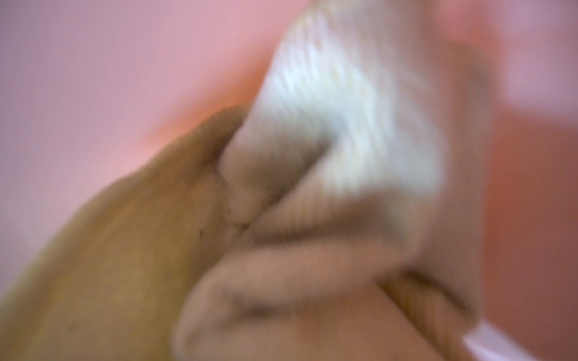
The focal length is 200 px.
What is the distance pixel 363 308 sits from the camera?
0.071 metres

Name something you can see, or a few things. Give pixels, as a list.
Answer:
- cloth [312, 161]
